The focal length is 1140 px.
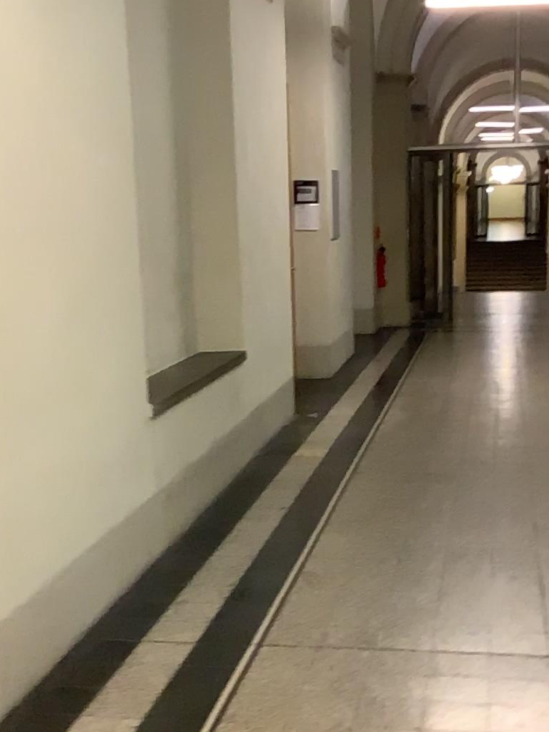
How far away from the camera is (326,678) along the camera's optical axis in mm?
3681

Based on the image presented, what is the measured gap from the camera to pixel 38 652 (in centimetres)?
384

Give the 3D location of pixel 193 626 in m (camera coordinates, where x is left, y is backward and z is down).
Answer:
(0.30, -4.22, 0.97)

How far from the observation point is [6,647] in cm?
356

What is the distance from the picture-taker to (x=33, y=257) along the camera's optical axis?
378 cm

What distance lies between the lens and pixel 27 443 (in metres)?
3.72

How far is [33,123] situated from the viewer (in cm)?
379

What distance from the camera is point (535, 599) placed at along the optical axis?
14.3 ft

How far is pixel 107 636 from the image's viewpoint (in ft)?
13.6

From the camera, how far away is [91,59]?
4.40 m

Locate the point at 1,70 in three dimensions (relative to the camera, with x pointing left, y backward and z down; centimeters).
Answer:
(83, -355, -89)
